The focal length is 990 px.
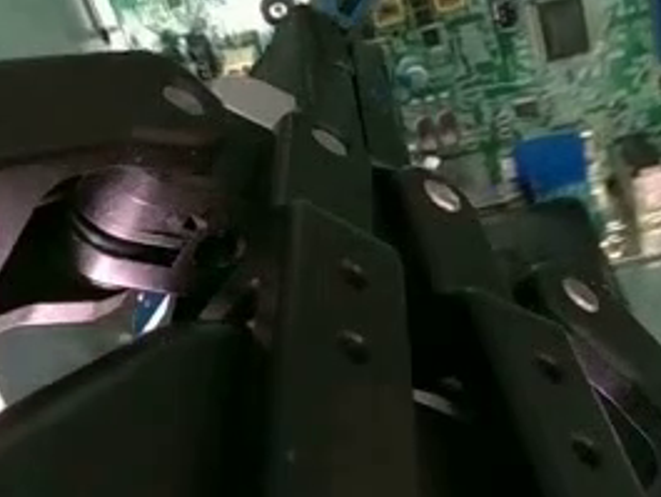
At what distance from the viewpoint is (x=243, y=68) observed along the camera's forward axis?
0.31 metres

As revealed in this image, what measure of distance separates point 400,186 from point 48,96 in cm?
4.8

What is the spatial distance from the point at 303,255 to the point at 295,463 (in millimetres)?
27

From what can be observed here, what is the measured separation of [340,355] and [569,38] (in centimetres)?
24.4

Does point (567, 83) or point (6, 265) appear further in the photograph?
point (567, 83)

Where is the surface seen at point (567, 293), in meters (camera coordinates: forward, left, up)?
(0.127, -0.029, -0.005)

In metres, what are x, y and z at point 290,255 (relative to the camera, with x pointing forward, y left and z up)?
(0.095, 0.004, -0.001)

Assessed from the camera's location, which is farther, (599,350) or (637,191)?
(637,191)

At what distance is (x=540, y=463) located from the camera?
8.6 cm

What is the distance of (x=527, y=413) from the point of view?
0.299 ft

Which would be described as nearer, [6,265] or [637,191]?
[6,265]

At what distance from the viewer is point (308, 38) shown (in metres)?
0.15

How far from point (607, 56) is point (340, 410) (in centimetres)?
25.9

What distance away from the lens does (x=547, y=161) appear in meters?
0.33

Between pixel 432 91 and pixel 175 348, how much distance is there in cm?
24.4

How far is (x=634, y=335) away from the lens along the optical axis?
0.414 ft

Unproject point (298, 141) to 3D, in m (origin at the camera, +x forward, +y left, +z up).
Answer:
(0.122, 0.004, 0.013)

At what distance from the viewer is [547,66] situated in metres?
0.31

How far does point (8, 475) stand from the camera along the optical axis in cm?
6.8

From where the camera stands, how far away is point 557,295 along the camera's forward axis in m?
0.12

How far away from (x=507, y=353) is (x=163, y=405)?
35 millimetres
